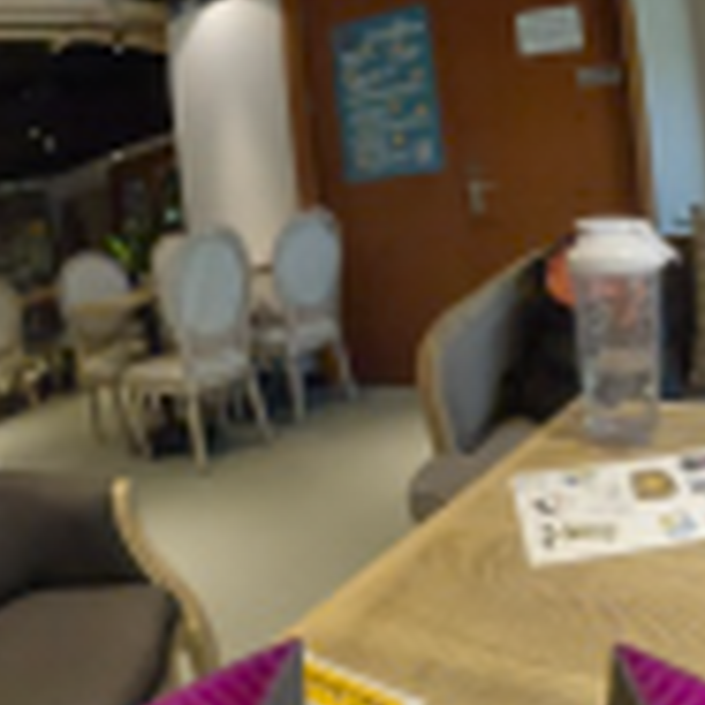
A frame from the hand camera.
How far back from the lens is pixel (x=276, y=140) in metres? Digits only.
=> 3.60
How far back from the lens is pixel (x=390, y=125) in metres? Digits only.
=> 3.32
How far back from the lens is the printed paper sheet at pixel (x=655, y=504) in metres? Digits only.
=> 0.50
